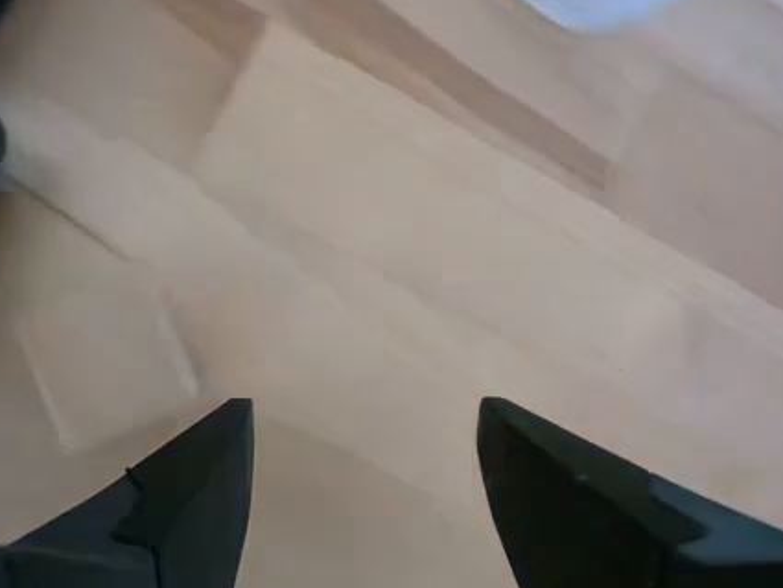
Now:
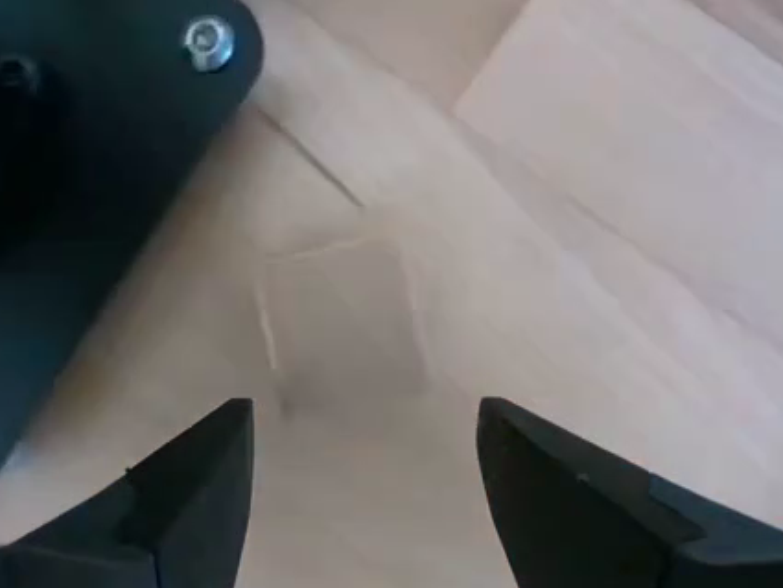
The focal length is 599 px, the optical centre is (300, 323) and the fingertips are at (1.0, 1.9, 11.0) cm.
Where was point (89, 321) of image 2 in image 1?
out of view
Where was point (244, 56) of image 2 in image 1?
out of view
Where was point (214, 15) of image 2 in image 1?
out of view
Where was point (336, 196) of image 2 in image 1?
[99, 251]
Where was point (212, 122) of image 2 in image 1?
out of view
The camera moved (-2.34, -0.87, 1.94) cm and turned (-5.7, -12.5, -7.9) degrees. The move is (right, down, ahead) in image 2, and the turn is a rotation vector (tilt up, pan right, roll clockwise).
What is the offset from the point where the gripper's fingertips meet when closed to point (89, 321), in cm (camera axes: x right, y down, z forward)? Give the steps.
Match in image 1: out of view, so can't triangulate
Estimated depth ≈ 12.8 cm
Right of the camera = (x - centre x) · depth / focal length = (89 - 300) · 12.8 / 599 = -4.5 cm
Down from the camera = (y - centre y) · depth / focal length = (321 - 323) · 12.8 / 599 = 0.0 cm
Offset = (right, down, depth) - fingertips = (-4.5, 0.0, 12.8) - (1.0, 1.9, 11.0) = (-5.5, -1.9, 1.8) cm
Between the fingers? no
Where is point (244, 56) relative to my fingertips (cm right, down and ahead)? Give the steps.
Match in image 1: out of view, so can't triangulate
Estimated depth ≈ 12.0 cm
Right of the camera = (x - centre x) · depth / focal length = (244 - 300) · 12.0 / 599 = -1.1 cm
Down from the camera = (y - centre y) · depth / focal length = (56 - 323) · 12.0 / 599 = -5.3 cm
Offset = (right, down, depth) - fingertips = (-1.1, -5.3, 12.0) - (1.0, 1.9, 11.0) = (-2.1, -7.2, 1.0) cm
Between the fingers? no
